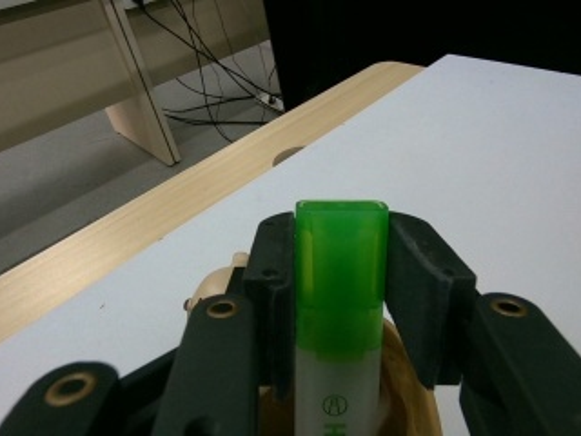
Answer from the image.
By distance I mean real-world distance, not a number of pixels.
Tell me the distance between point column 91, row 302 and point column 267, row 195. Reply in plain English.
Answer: I'd say 0.145 meters.
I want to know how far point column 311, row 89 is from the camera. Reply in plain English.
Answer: Close to 1.451 meters.
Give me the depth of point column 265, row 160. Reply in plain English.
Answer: Roughly 0.396 meters.
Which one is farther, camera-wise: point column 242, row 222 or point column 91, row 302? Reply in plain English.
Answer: Point column 242, row 222 is the more distant one.
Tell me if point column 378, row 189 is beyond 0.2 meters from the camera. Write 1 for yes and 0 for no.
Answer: 1
